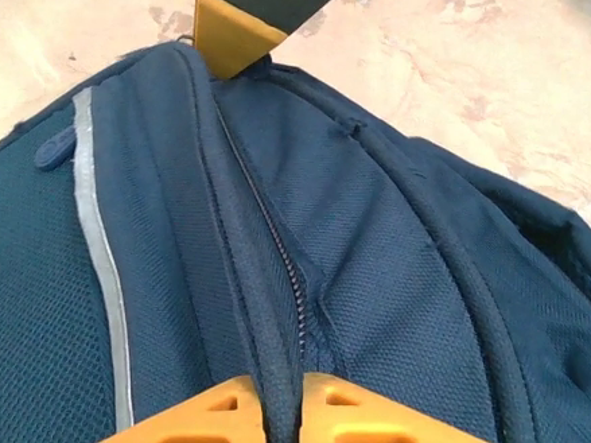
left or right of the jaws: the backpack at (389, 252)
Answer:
Looks like right.
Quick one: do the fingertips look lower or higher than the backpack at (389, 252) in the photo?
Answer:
In the photo, the fingertips appear lower than the backpack at (389, 252).
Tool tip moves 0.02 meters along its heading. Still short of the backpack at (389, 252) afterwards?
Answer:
yes
